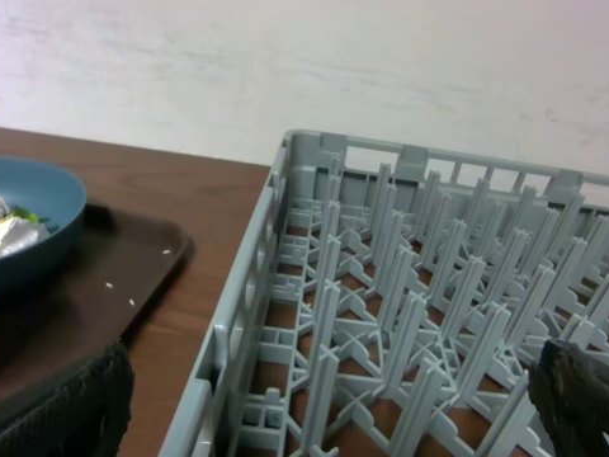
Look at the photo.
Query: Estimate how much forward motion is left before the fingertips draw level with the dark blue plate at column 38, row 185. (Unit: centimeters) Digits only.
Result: 31.6
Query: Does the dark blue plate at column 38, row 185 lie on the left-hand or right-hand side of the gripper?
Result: left
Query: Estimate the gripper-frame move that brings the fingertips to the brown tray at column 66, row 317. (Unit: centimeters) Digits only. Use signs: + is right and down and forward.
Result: (-19.9, 12.2, 18.2)
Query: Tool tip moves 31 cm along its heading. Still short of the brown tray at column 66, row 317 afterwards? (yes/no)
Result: no
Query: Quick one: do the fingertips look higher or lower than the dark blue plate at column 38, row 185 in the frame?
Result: lower
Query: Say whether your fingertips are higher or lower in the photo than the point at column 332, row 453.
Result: higher
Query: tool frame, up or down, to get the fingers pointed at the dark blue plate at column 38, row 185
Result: down
